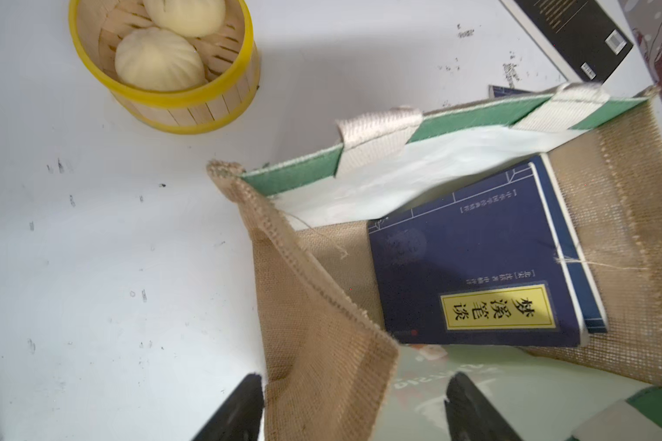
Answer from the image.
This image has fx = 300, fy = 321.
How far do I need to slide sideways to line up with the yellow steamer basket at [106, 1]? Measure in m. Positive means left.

+0.258

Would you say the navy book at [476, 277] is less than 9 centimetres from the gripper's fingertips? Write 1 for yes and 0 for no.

0

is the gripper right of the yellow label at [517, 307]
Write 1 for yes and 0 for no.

0

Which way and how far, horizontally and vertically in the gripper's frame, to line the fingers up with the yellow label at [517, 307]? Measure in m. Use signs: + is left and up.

-0.121, -0.063

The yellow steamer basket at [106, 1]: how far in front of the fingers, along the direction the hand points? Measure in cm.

30.8

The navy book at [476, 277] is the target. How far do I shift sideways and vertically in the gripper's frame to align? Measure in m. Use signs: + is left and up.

-0.098, -0.056

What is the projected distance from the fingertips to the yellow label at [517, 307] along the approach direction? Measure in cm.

10.4

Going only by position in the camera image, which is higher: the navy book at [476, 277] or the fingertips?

the navy book at [476, 277]

